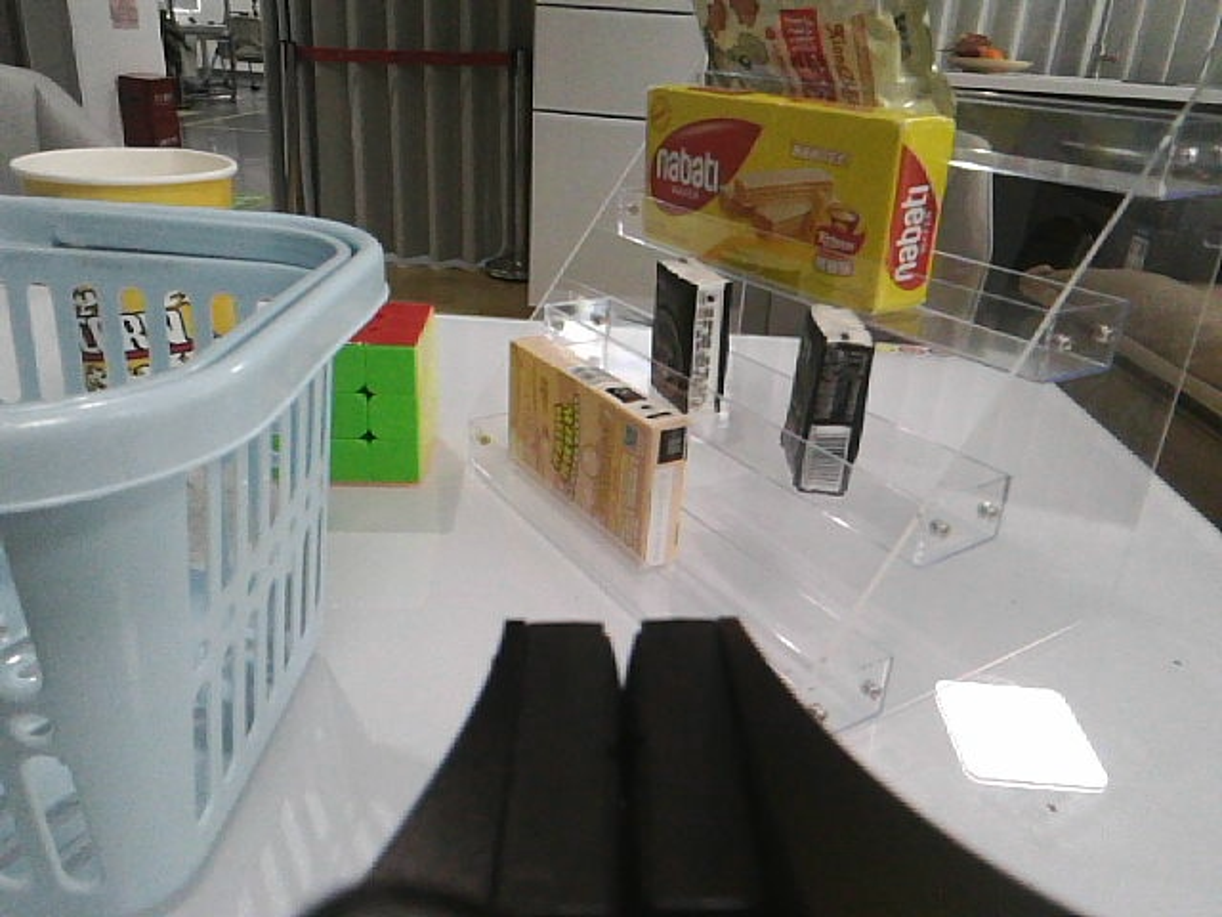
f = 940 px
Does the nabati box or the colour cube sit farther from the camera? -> Farther: the colour cube
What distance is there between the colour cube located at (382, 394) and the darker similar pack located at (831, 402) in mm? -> My estimate is 269 millimetres.
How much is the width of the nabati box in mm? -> It's about 93 millimetres across.
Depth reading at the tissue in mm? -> The depth is 491 millimetres.
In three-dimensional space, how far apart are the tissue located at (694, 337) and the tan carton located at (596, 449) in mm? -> Straight line: 80 millimetres.
